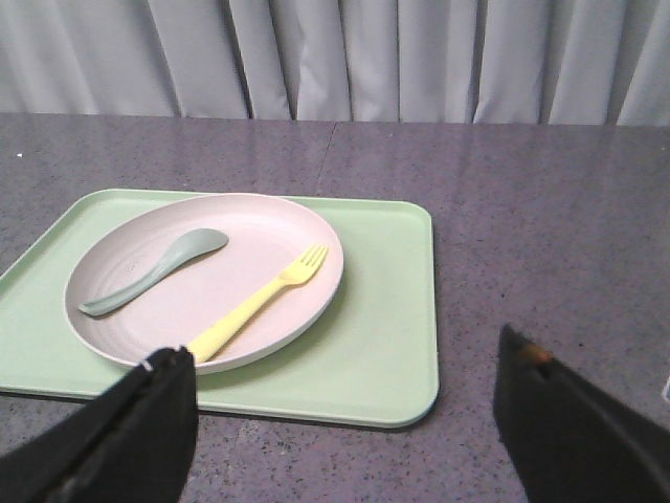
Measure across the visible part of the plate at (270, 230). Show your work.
Real size ~ 21.7 cm
Edges: (67, 319), (341, 250)
Size in the image = sqrt((341 - 67)**2 + (319 - 250)**2) = 283 px
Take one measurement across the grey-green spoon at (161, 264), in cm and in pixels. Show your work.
Real size ~ 13.6 cm
Edges: (82, 311), (219, 231)
Size in the image = sqrt((219 - 82)**2 + (311 - 231)**2) = 159 px
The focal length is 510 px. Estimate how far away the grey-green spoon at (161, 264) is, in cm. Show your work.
Distance = focal length * real size / size in the image = 510 * 13.6 / 159 = 43.6 cm
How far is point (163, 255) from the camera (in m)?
0.46
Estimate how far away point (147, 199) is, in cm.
56.1
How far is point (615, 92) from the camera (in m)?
0.68
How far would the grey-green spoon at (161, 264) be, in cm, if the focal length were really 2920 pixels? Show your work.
Distance = focal length * real size / size in the image = 2920 * 13.6 / 159 = 249.8 cm
